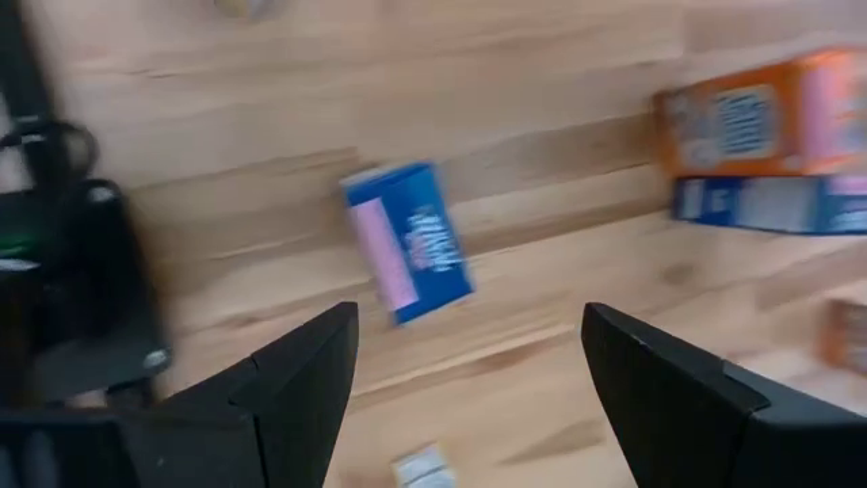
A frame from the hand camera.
By my estimate, the blue box at (404, 229) is 21.2 cm from the camera.
Centering the claw on the orange box at (760, 122) means moving it 21.1 cm right and 3.5 cm up.
The orange box at (760, 122) sits 29.6 cm from the camera.
